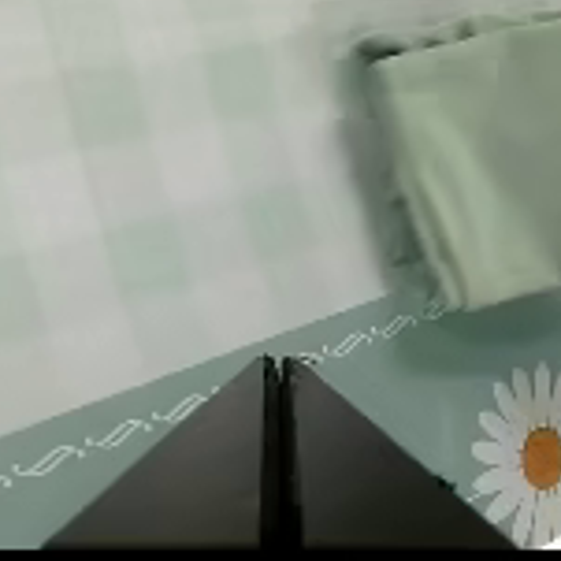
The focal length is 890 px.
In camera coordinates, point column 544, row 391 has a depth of 58 cm.
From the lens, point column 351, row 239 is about 52 cm away.
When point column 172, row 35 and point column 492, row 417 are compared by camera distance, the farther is point column 492, row 417.
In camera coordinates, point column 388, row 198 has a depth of 53 cm.
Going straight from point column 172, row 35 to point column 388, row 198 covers 16 cm.
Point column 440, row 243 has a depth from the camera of 50 cm.
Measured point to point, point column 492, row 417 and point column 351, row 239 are 15 cm apart.
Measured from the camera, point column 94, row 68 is 45 cm away.
